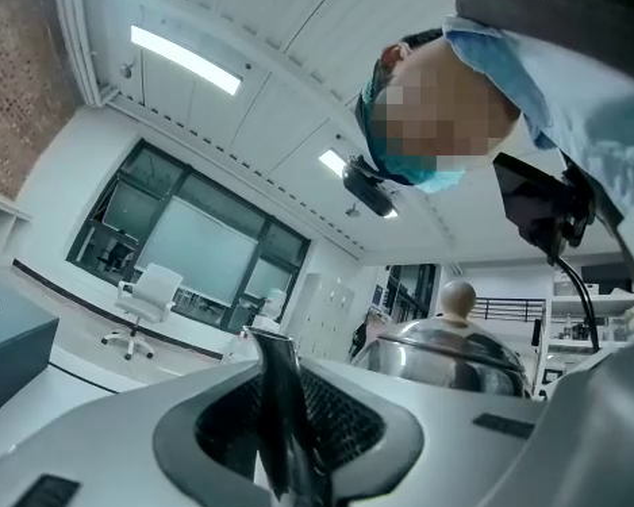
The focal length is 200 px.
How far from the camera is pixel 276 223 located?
12.216ft

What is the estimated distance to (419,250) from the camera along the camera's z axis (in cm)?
345.6

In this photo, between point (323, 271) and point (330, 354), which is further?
point (323, 271)

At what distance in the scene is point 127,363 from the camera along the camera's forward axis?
1176 millimetres

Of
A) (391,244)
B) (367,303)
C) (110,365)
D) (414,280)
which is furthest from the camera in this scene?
(414,280)

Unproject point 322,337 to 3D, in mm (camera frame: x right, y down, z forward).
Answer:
(112, 1363, 3195)

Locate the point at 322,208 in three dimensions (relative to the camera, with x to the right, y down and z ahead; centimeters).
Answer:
(10.4, -77.8, 354.0)

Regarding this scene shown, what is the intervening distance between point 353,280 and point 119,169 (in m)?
4.749

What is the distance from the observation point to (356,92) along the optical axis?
61.07 inches

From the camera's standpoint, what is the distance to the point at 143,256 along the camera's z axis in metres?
2.298

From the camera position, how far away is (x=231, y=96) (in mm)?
1818

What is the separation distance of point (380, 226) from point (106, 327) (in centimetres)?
418.5

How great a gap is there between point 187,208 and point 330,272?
2.832 metres

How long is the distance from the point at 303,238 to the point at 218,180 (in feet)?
6.366

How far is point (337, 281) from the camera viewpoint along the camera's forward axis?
346.8 centimetres

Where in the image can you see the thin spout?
(285, 438)

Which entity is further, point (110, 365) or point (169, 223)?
point (169, 223)

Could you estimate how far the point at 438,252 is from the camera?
3.184 metres
